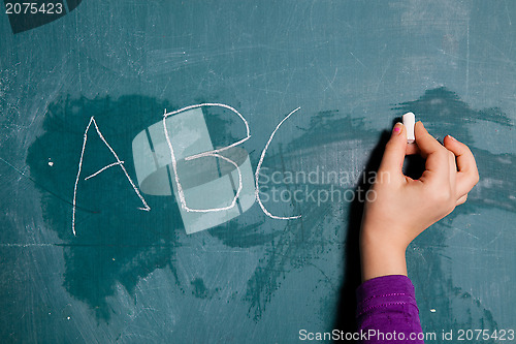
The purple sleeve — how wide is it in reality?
6.2 cm.
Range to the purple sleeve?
38.7 cm.
